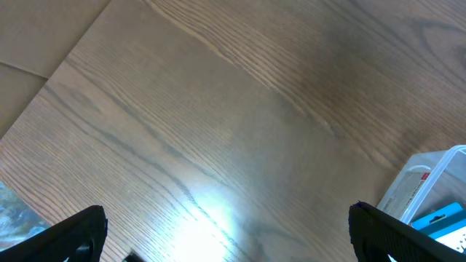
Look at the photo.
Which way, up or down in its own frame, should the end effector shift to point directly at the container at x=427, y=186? It's down.
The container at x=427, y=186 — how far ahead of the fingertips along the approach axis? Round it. 7 in.
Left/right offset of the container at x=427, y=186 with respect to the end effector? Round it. Should be 10 in right.
